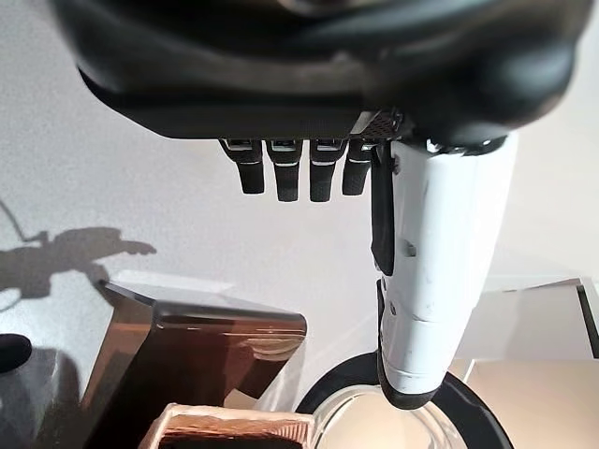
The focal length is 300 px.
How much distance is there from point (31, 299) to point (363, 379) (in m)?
0.623

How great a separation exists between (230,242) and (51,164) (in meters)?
0.432

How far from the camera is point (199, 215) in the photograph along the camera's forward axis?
80.8 cm

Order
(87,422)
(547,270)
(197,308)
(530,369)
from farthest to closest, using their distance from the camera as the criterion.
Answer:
(547,270) > (530,369) > (87,422) > (197,308)

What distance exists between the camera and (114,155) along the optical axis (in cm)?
68.1

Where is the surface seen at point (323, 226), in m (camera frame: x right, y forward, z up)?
(0.068, 1.191, -0.032)

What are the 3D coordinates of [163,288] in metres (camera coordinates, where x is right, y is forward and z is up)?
(-0.336, 0.702, -0.164)

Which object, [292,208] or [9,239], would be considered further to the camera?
[292,208]

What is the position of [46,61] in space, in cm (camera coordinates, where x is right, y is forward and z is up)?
(-54.1, 62.0, 32.8)

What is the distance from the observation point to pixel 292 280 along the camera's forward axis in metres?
1.015

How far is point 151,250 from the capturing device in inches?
27.56

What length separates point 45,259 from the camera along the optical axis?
1.827 ft

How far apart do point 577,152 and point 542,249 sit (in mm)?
491

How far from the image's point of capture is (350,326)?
1182 millimetres

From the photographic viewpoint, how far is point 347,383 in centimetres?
58.0

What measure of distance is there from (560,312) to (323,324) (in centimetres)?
99.6

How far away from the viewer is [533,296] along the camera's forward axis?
1.463 meters

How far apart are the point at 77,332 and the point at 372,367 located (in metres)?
0.572

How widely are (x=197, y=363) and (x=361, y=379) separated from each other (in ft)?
1.053

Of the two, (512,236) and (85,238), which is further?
(512,236)

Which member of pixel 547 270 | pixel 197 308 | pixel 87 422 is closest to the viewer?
pixel 197 308

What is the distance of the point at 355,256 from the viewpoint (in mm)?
1299

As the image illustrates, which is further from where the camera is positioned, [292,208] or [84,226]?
[292,208]
